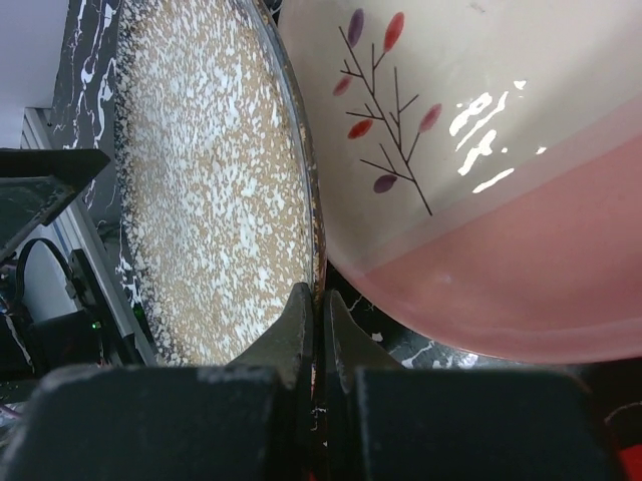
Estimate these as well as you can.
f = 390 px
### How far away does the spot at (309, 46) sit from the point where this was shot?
185 mm

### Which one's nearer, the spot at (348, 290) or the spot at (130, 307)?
the spot at (348, 290)

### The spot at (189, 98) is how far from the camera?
201 mm

